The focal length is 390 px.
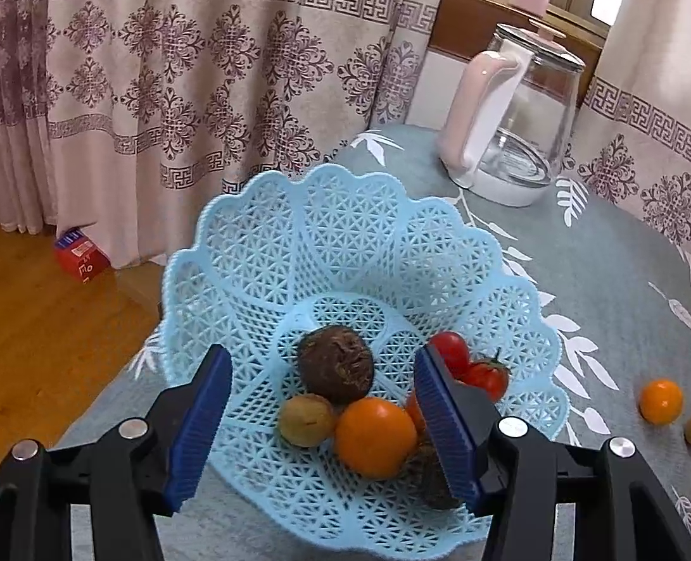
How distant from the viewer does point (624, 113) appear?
44.3cm

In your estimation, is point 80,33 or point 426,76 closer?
point 426,76

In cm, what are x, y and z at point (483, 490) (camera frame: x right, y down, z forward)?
(2.8, 4.2, 6.7)

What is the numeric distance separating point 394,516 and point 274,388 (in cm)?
8.7

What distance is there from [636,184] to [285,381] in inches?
25.37

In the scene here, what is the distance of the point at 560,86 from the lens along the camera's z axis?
0.335m

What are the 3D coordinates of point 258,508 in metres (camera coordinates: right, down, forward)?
(-0.027, 0.076, 0.111)

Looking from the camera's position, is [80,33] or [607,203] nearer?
[607,203]

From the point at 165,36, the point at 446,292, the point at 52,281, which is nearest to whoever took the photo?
the point at 446,292

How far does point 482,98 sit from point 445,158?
0.076 meters

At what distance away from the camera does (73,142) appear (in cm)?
84.2

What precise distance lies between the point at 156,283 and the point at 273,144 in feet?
1.985

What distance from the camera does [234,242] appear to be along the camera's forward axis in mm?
195

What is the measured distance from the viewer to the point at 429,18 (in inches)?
19.34

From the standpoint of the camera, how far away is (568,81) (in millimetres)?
329

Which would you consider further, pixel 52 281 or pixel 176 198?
pixel 52 281

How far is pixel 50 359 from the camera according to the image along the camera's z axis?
0.827 meters

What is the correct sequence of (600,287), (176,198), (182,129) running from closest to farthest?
(600,287) → (182,129) → (176,198)

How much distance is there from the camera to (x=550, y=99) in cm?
34.8

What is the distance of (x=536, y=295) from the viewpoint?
0.226 m

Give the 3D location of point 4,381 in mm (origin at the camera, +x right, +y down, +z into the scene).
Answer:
(-915, 299, 728)

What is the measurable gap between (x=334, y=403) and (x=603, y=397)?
0.215 m

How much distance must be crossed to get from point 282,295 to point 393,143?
298 mm
